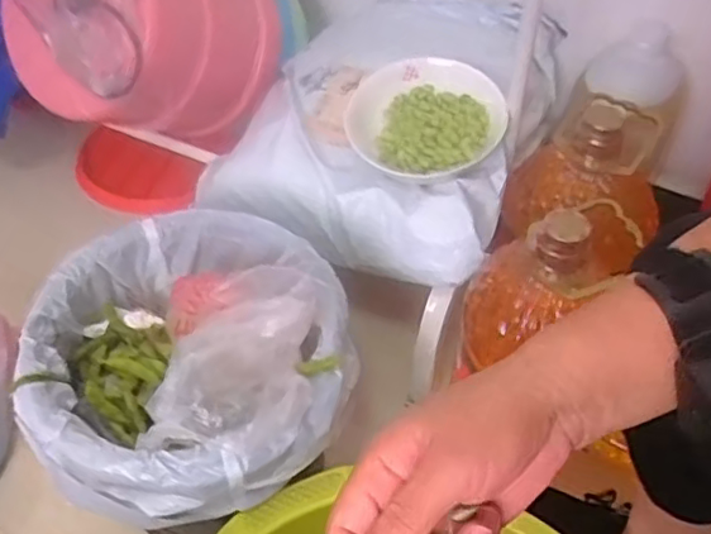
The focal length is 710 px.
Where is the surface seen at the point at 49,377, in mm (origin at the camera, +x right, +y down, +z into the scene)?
(-260, 94, 608)

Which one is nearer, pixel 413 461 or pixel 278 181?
pixel 413 461

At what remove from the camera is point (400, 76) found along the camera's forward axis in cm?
86.5

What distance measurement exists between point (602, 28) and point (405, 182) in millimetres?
437

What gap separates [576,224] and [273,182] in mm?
370

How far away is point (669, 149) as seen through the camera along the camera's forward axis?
1.004 metres

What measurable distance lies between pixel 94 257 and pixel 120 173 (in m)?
0.591

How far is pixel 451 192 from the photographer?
76.4cm

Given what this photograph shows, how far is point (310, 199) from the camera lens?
811 millimetres

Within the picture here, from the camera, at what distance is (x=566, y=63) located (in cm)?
103.1

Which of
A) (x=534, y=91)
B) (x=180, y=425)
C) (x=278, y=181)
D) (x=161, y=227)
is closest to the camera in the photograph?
(x=180, y=425)

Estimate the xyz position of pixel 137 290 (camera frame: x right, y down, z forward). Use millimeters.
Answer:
(-229, 25, 748)

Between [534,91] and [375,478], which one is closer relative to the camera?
[375,478]

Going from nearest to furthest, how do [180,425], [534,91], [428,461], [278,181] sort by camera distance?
[428,461] → [180,425] → [278,181] → [534,91]

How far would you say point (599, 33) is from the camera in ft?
3.314

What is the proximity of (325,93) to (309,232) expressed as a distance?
0.190 metres

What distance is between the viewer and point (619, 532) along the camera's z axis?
2.192 ft

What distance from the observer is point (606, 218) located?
0.669 meters

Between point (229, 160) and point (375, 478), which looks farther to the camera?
point (229, 160)

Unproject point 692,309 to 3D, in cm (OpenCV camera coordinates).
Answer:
(15.2, 1.9, 32.1)

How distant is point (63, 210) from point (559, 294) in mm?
1034

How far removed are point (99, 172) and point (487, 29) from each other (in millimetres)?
704

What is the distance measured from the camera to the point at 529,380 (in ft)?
1.031
